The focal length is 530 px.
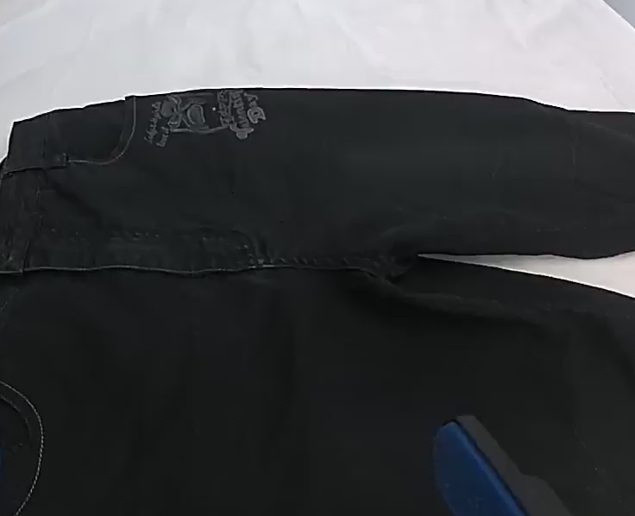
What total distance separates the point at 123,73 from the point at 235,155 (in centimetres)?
18.6

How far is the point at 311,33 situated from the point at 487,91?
0.194 metres

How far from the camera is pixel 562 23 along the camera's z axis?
2.108 feet

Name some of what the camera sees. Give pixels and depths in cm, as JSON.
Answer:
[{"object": "bed", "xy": [215, 13], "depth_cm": 55.9}]

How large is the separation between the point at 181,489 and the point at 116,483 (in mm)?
30

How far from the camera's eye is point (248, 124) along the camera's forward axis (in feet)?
1.281

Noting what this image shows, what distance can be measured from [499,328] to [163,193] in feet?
0.736

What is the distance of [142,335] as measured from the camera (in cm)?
25.9

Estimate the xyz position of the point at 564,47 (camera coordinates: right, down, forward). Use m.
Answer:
(0.328, -0.262, 0.590)

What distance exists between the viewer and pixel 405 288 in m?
0.302

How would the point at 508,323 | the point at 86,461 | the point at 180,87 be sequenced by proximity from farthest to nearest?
the point at 180,87 > the point at 508,323 > the point at 86,461

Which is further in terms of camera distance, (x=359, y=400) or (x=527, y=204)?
(x=527, y=204)

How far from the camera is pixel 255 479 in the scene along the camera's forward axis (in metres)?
0.224

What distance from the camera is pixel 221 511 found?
212mm

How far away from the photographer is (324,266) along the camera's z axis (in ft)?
0.997

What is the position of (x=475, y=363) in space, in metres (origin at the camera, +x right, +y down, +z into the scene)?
(0.088, 0.056, 0.277)

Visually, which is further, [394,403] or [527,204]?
[527,204]

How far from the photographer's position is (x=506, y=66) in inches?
20.75
